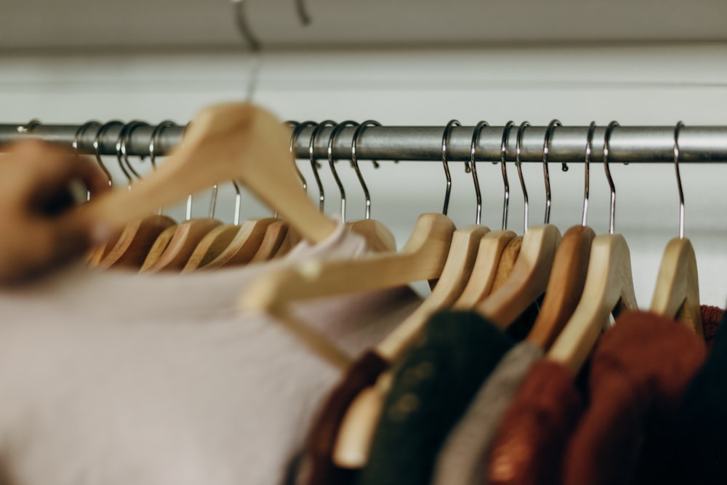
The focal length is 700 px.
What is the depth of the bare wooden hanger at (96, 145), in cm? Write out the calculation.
Edges: (109, 121), (92, 266)
Real span ≈ 13.0 cm
Span in the image = √((109 - 92)² + (266 - 121)²) = 146 px
Distance = focal length × real span / span in the image = 700 × 13.0 / 146 = 62.3 cm
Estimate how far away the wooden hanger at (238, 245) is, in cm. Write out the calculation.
Edges: (203, 268), (277, 218)
Real span ≈ 7.5 cm
Span in the image = √((277 - 203)² + (268 - 218)²) = 89 px
Distance = focal length × real span / span in the image = 700 × 7.5 / 89 = 59.0 cm
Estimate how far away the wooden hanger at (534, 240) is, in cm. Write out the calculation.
Edges: (546, 152), (477, 312)
Real span ≈ 12.3 cm
Span in the image = √((546 - 477)² + (312 - 152)²) = 174 px
Distance = focal length × real span / span in the image = 700 × 12.3 / 174 = 49.5 cm
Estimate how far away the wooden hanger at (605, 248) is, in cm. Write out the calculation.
Edges: (615, 122), (553, 361)
Real span ≈ 17.0 cm
Span in the image = √((615 - 553)² + (361 - 122)²) = 247 px
Distance = focal length × real span / span in the image = 700 × 17.0 / 247 = 48.2 cm
